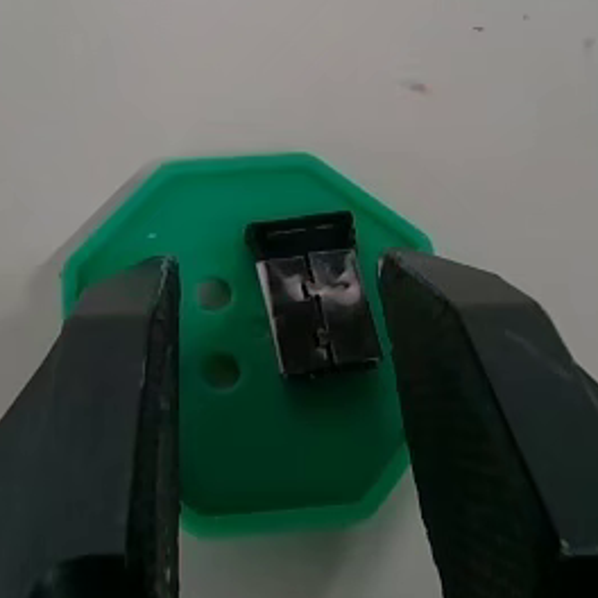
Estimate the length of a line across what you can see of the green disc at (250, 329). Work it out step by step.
Real size: about 4.7 cm
Edge pixels: (239, 157), (263, 532)
Size in pixels = sqrt((263 - 239)^2 + (532 - 157)^2) = 376 px
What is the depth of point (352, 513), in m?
0.10
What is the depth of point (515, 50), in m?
0.13
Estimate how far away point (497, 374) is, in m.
0.07
